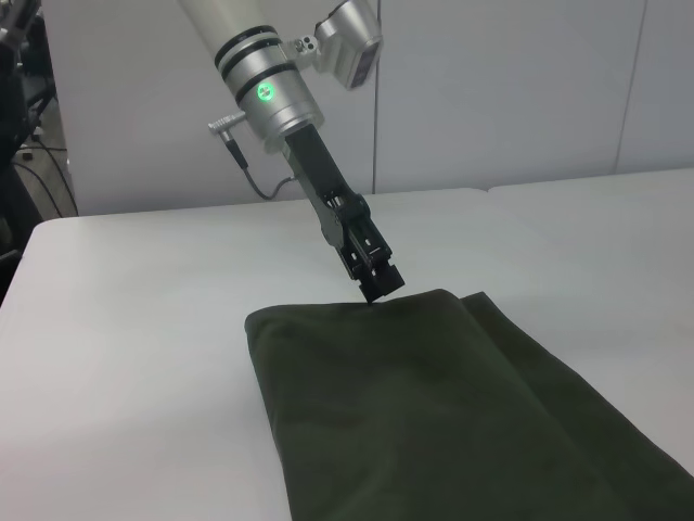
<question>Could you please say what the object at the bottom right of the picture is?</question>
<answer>It is a piece of folded fabric.</answer>
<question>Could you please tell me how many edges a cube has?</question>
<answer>Twelve edges</answer>
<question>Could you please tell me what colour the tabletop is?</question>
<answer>White</answer>
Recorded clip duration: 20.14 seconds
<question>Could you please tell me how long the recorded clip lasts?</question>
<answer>The recorded clip lasts 20.14 seconds.</answer>
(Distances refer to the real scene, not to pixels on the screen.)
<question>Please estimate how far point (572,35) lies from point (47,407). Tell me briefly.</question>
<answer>From point (572,35) to point (47,407) it is 80.4 cm.</answer>
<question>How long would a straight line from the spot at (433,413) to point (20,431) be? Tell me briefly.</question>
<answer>The spot at (433,413) and point (20,431) are 29.0 cm apart.</answer>
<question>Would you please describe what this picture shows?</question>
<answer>A robot arm with a black gripper reaches down to a folded dark green cloth on a white table, with pale panels behind it.</answer>
